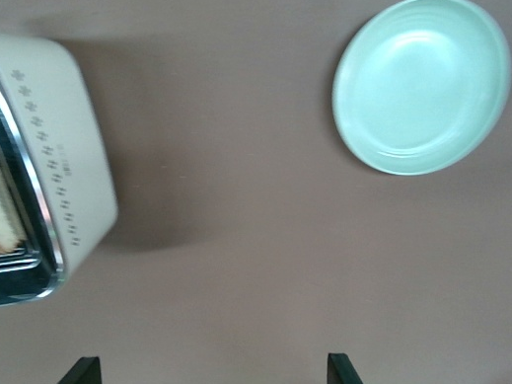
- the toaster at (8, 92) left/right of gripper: left
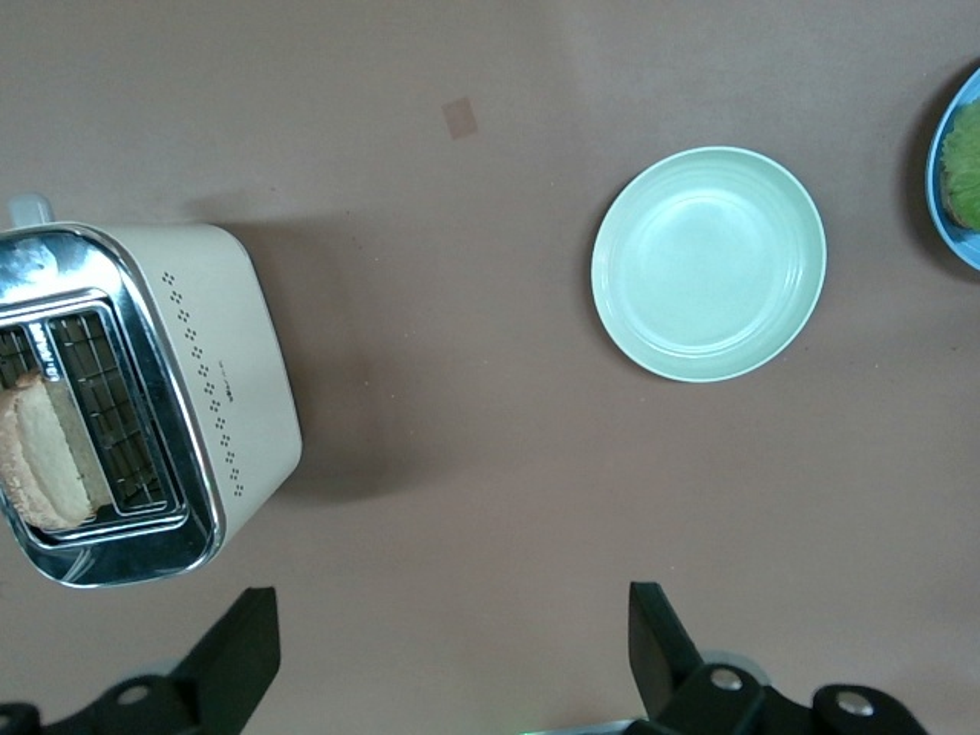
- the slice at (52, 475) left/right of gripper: left
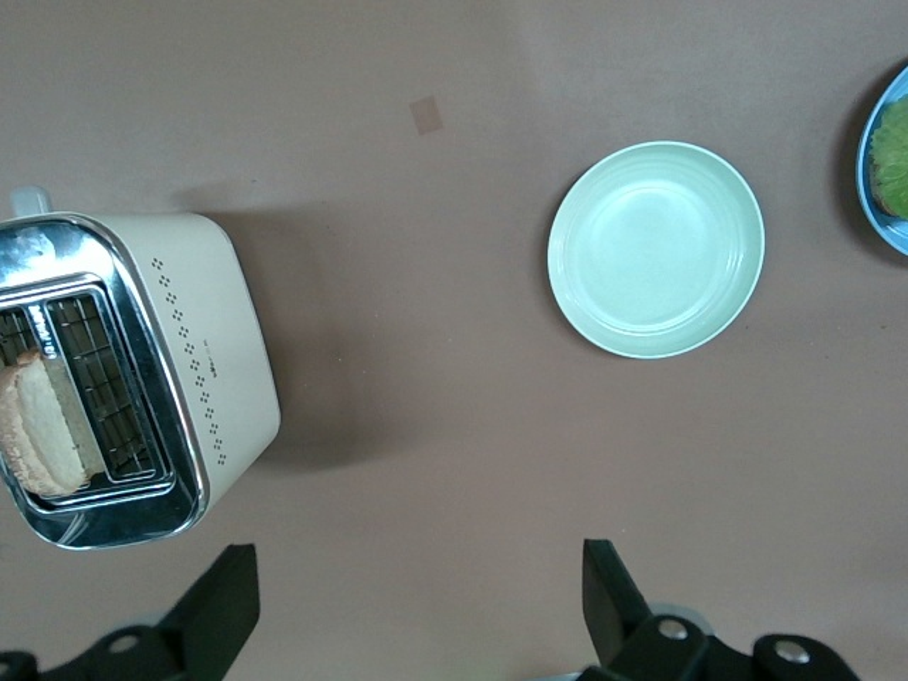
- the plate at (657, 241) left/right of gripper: right
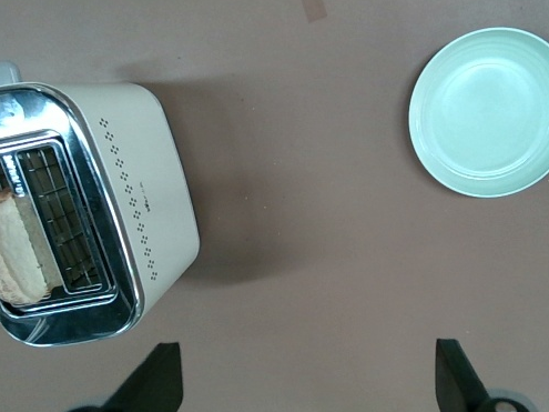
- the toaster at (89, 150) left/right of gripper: left
